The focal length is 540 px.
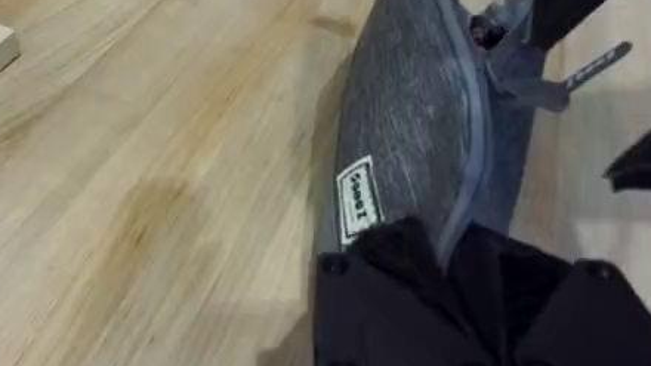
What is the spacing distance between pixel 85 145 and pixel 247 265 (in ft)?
0.342

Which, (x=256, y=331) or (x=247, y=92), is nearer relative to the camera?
(x=256, y=331)

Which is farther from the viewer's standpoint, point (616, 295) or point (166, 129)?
point (166, 129)

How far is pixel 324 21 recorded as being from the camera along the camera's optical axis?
0.375m

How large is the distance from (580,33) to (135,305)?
397 millimetres

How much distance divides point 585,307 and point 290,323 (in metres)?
0.138

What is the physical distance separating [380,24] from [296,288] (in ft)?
0.445

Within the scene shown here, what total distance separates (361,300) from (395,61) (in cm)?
14.9

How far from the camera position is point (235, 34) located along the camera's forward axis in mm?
347

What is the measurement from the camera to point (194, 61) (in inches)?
12.68

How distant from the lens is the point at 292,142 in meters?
0.299

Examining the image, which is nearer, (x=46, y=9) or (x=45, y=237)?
(x=45, y=237)

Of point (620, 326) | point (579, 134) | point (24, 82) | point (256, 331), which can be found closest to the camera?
point (620, 326)

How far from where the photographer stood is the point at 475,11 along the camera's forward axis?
0.427 meters

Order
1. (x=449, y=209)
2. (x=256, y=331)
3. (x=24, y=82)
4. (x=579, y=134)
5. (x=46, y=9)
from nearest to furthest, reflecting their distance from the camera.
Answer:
(x=449, y=209) < (x=256, y=331) < (x=24, y=82) < (x=46, y=9) < (x=579, y=134)

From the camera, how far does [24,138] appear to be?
261 mm

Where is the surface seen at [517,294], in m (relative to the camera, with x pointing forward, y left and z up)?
(0.130, -0.045, -0.026)

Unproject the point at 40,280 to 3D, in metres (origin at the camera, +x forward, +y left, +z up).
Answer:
(0.219, 0.119, -0.041)

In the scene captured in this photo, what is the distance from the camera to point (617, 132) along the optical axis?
371mm

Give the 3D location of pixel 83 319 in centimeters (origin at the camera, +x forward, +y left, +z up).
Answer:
(21.4, 9.8, -5.5)

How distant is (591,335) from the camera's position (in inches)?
4.42

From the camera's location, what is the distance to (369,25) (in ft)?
0.939

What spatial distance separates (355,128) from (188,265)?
9.9cm
